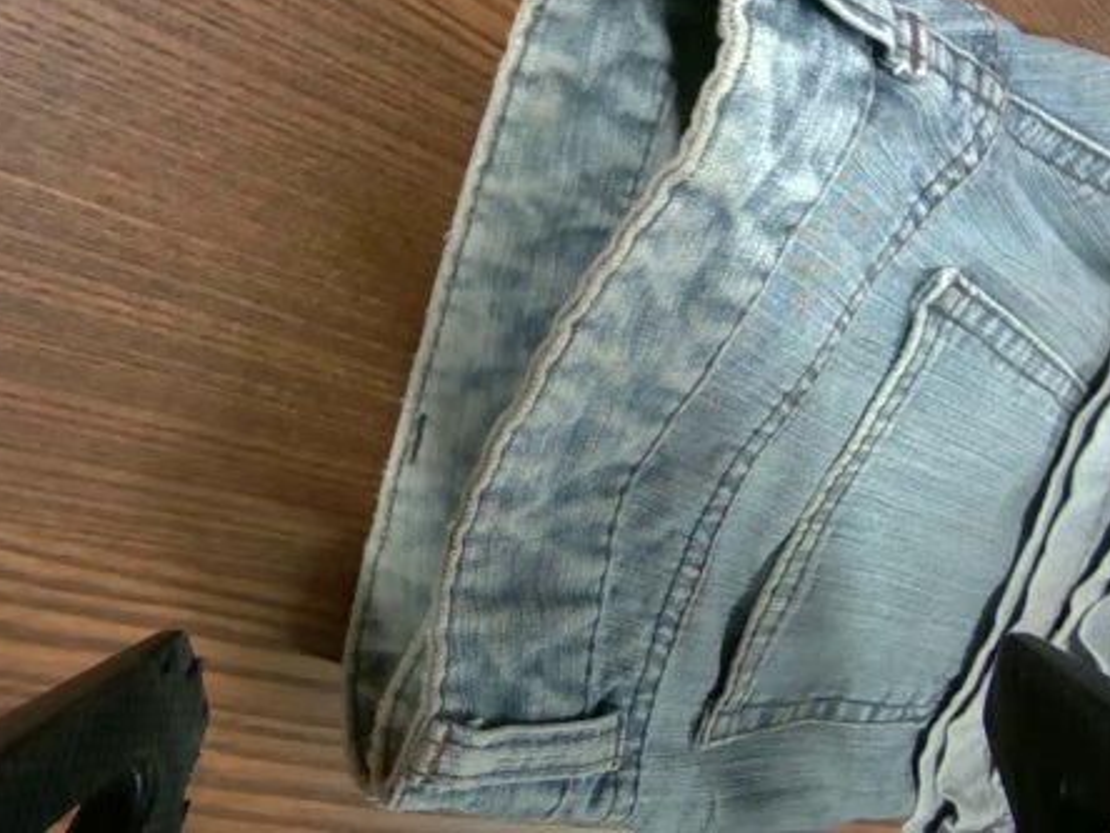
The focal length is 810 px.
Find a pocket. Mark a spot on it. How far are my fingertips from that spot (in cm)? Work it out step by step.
Where the fingertips would meet: at (592, 672), depth ≈ 9.5 cm
Pocket: at (896, 554), depth ≈ 24.0 cm
Ahead = object depth − fingertip depth = 24.0 − 9.5 = 14.5 cm
Right of the fingertips ≈ 8.8 cm
Down from the fingertips ≈ 1.6 cm
Straight-line distance = √(ahead² + right² + down²) = √(14.5² + 8.8² + 1.6²) = 17.0 cm
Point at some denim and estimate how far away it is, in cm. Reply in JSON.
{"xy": [908, 371], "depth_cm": 21.7}
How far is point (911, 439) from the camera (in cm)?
22.7
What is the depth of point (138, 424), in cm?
15.5
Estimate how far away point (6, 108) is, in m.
0.13
